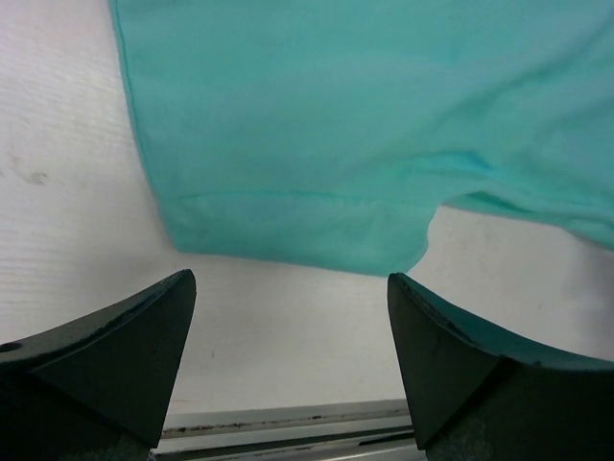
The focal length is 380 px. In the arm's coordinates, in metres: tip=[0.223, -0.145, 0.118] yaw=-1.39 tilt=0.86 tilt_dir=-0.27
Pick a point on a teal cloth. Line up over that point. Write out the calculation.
Teal cloth: pixel (308, 130)
Spot straight below the gripper: (228, 242)
Gap right in the image ~ 0.053 m
Gap up in the image ~ 0.071 m
Image right, in the arm's axes = (cos(yaw), sin(yaw)) = (cos(-1.39), sin(-1.39)) = (0.180, -0.984)
Image up, in the arm's axes = (-sin(yaw), cos(yaw)) = (0.984, 0.180)
Move = gap right * image right + gap up * image up = 0.053 * (0.180, -0.984) + 0.071 * (0.984, 0.180) = (0.079, -0.039) m
Goal = tip + move = (0.223, -0.145) + (0.079, -0.039) = (0.302, -0.184) m
Length of the move = sqrt(0.079**2 + (-0.039)**2) = 0.088 m
Lined up already (within 0.02 m)? 0.088 >= 0.02, so no
